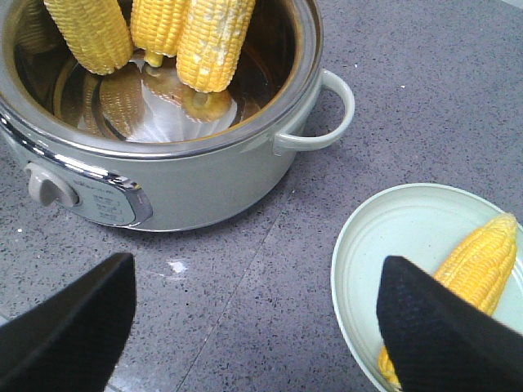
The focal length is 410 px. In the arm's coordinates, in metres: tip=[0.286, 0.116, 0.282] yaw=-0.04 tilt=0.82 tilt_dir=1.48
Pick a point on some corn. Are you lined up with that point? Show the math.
Corn: at (476, 269)
Going straight down, the gripper lands at: (239, 344)
Error right in the picture ≈ 0.181 m
Error up in the picture ≈ 0.055 m
Picture right, in the arm's axes = (cos(yaw), sin(yaw)) = (cos(-0.04), sin(-0.04)) = (0.999, -0.040)
Picture up, in the arm's axes = (-sin(yaw), cos(yaw)) = (0.040, 0.999)
Move = error right · picture right + error up · picture up = 0.181 · (0.999, -0.040) + 0.055 · (0.040, 0.999) = (0.183, 0.048) m
New position = tip + move = (0.286, 0.116) + (0.183, 0.048) = (0.469, 0.164) m
Distance to move = √(0.183² + 0.048²) = 0.189 m
Lined up (within 0.02 m)? 0.189 ≥ 0.02, so no
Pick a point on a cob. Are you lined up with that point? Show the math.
Cob: at (157, 20)
Going straight down, the gripper lands at: (239, 344)
Error right in the picture ≈ -0.076 m
Error up in the picture ≈ 0.230 m
Picture right, in the arm's axes = (cos(yaw), sin(yaw)) = (cos(-0.04), sin(-0.04)) = (0.999, -0.040)
Picture up, in the arm's axes = (-sin(yaw), cos(yaw)) = (0.040, 0.999)
Move = error right · picture right + error up · picture up = -0.076 · (0.999, -0.040) + 0.230 · (0.040, 0.999) = (-0.067, 0.233) m
New position = tip + move = (0.286, 0.116) + (-0.067, 0.233) = (0.219, 0.349) m
Distance to move = √((-0.067)² + 0.233²) = 0.242 m
Lined up (within 0.02 m)? 0.242 ≥ 0.02, so no
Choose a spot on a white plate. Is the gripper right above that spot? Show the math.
White plate: at (417, 222)
Going straight down, the gripper lands at: (239, 344)
Error right in the picture ≈ 0.159 m
Error up in the picture ≈ 0.107 m
Picture right, in the arm's axes = (cos(yaw), sin(yaw)) = (cos(-0.04), sin(-0.04)) = (0.999, -0.040)
Picture up, in the arm's axes = (-sin(yaw), cos(yaw)) = (0.040, 0.999)
Move = error right · picture right + error up · picture up = 0.159 · (0.999, -0.040) + 0.107 · (0.040, 0.999) = (0.163, 0.101) m
New position = tip + move = (0.286, 0.116) + (0.163, 0.101) = (0.449, 0.217) m
Distance to move = √(0.163² + 0.101²) = 0.192 m
Lined up (within 0.02 m)? 0.192 ≥ 0.02, so no
